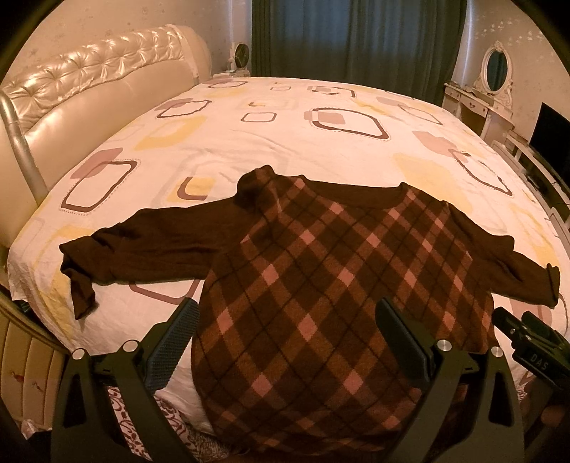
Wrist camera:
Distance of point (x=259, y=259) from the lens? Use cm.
Depth: 25.0 cm.
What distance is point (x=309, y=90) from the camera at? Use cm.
Close to 91.2 cm.
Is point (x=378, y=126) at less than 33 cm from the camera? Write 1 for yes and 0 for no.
0
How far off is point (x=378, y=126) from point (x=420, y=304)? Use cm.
Just about 60.1 cm.
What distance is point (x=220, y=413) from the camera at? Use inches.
5.9 in.
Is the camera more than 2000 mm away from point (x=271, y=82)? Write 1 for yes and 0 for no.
0
